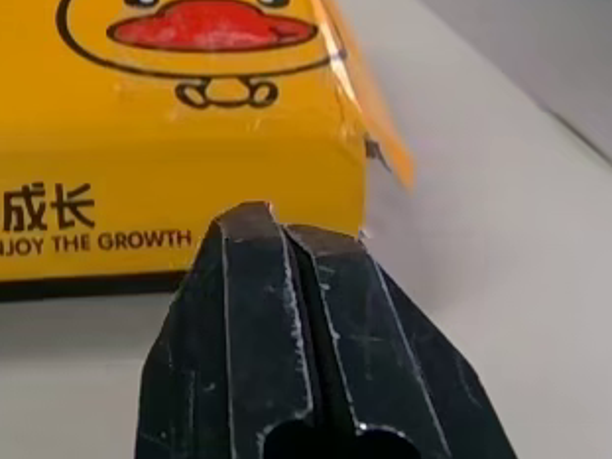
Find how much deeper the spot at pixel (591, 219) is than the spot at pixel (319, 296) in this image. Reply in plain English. Looks like 8.0 inches.
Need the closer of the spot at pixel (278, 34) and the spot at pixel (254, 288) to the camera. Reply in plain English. Should be the spot at pixel (254, 288).
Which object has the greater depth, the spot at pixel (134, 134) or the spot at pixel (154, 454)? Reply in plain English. It's the spot at pixel (134, 134).
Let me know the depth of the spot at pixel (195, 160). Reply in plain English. It's roughly 7.6 inches from the lens.
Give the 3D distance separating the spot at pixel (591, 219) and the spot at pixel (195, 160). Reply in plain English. My estimate is 6.0 inches.
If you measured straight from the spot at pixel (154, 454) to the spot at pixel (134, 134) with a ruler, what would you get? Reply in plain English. My estimate is 5.3 inches.
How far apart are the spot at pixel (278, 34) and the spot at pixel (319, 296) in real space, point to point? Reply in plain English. Around 6.4 inches.
